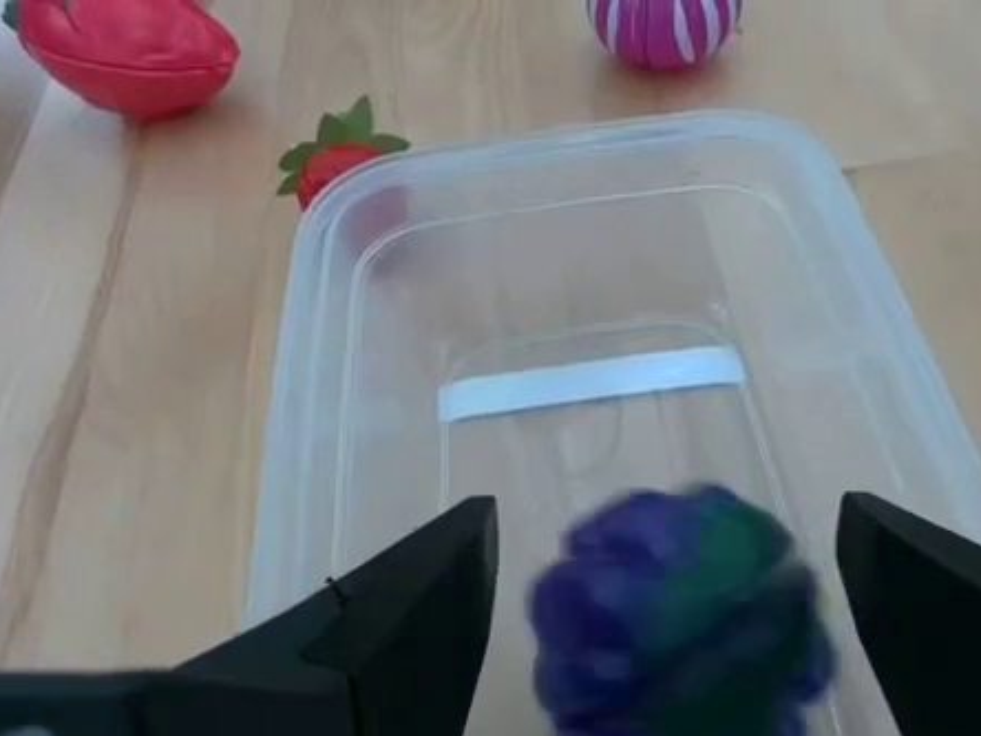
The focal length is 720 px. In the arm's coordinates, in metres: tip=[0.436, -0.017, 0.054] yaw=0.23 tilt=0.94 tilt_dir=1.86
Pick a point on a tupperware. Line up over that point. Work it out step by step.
Tupperware: at (332, 445)
Going straight down, the gripper lands at: (666, 539)
Gap right in the image ≈ -0.066 m
Gap up in the image ≈ 0.028 m
Image right, in the arm's axes = (cos(yaw), sin(yaw)) = (cos(0.23), sin(0.23)) = (0.974, 0.228)
Image up, in the arm's axes = (-sin(yaw), cos(yaw)) = (-0.228, 0.974)
Move = gap right × image right + gap up × image up = -0.066 × (0.974, 0.228) + 0.028 × (-0.228, 0.974) = (-0.071, 0.012) m
Goal = tip + move = (0.436, -0.017) + (-0.071, 0.012) = (0.365, -0.005) m
Distance to move = √((-0.071)² + 0.012²) = 0.072 m
Lined up before the move (within 0.02 m)? 0.072 ≥ 0.02, so no
